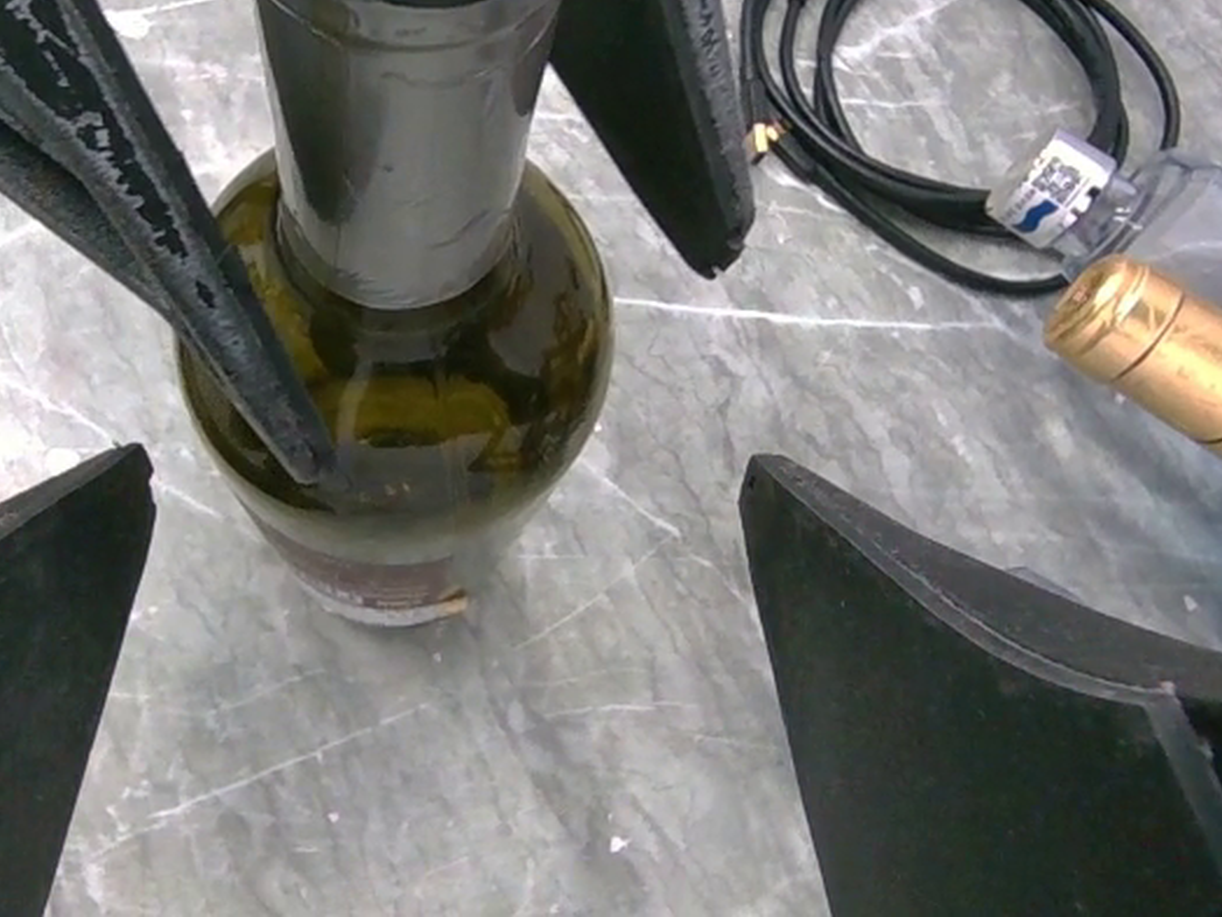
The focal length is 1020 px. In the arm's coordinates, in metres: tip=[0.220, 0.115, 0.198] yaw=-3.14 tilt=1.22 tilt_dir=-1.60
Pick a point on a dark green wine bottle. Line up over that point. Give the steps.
Dark green wine bottle: pixel (409, 239)
Going straight down, the gripper lands at: (440, 482)
Error right in the image: about -0.006 m
Error up in the image: about 0.017 m
Image right, in the arm's axes = (cos(yaw), sin(yaw)) = (cos(-3.14), sin(-3.14)) = (-1.000, -0.002)
Image up, in the arm's axes = (-sin(yaw), cos(yaw)) = (0.002, -1.000)
Move = error right * image right + error up * image up = -0.006 * (-1.000, -0.002) + 0.017 * (0.002, -1.000) = (0.006, -0.017) m
New position = tip + move = (0.220, 0.115) + (0.006, -0.017) = (0.226, 0.098) m
Length of the move = sqrt(0.006^2 + (-0.017)^2) = 0.018 m
Lined up before moving (within 0.02 m)? 0.018 < 0.02, so yes
